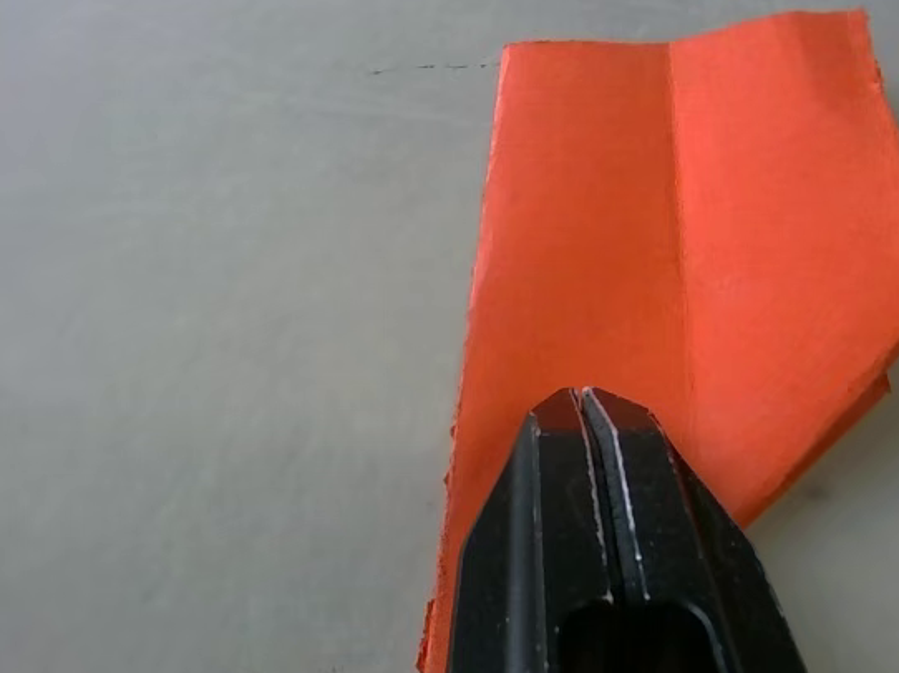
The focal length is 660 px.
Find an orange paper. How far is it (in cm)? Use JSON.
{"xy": [700, 249], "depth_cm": 11.6}
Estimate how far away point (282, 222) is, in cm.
12.6
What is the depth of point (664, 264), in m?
0.12
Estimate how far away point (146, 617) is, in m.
0.09
